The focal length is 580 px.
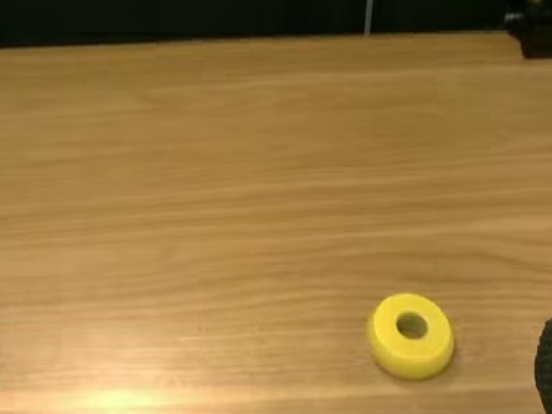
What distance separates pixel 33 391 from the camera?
1.062ft

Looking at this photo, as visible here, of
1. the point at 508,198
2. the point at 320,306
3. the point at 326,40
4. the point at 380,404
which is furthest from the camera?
the point at 326,40

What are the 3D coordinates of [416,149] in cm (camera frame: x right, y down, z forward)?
(10.9, -4.6, 45.0)

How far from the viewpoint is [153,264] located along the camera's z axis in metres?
0.379

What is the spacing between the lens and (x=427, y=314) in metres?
0.333

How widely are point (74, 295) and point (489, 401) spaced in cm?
24.9

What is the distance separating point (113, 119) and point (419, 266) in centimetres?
27.1

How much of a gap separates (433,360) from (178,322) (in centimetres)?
14.7

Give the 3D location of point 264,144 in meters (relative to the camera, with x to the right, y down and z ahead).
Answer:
(-0.009, -0.050, 0.454)

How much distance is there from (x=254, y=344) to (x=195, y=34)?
43.7cm

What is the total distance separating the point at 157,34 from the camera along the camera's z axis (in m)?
0.661

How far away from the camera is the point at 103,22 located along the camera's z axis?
0.643m

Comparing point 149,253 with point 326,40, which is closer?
point 149,253

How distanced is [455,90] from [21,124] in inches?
14.72

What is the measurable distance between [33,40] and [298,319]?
50.1 cm

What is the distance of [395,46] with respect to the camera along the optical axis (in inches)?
21.32

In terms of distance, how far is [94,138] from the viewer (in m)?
0.458

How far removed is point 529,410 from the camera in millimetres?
319

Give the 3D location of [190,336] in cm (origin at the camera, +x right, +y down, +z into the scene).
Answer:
(-5.1, 7.6, 34.6)

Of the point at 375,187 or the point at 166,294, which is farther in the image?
the point at 375,187

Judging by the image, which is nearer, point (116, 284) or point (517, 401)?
point (517, 401)

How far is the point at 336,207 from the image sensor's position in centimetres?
41.1

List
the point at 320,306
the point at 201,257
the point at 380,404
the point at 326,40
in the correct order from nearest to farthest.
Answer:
the point at 380,404
the point at 320,306
the point at 201,257
the point at 326,40
